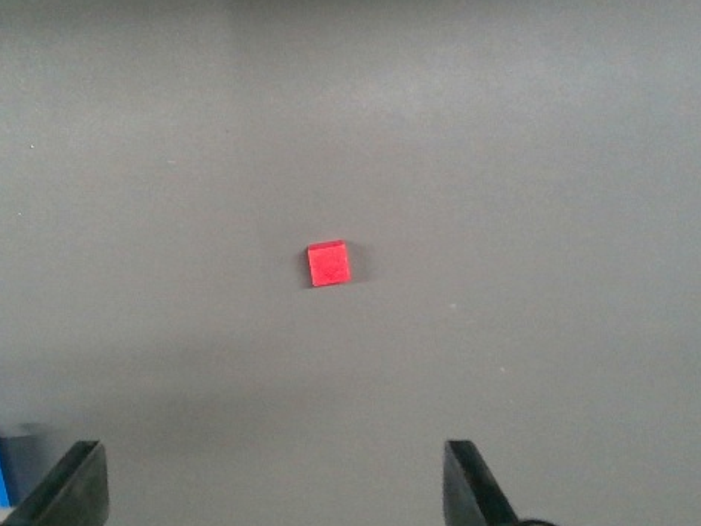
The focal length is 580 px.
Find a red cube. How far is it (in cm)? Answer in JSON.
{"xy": [329, 263], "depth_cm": 56.2}
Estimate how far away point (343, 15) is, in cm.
55.1
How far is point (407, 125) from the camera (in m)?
0.565
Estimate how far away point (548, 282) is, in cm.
58.5
